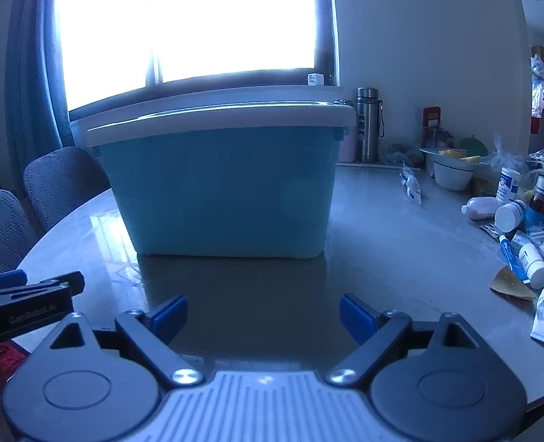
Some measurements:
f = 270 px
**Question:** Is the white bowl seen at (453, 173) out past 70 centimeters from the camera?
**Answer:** No.

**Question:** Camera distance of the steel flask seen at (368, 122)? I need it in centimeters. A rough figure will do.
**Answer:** 72

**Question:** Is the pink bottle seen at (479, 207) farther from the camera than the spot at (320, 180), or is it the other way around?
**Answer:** pink bottle seen at (479, 207)

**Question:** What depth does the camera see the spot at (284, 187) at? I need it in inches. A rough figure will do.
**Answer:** 10

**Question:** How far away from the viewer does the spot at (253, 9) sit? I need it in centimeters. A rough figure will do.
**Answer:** 79

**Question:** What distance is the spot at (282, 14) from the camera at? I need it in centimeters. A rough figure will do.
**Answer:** 79

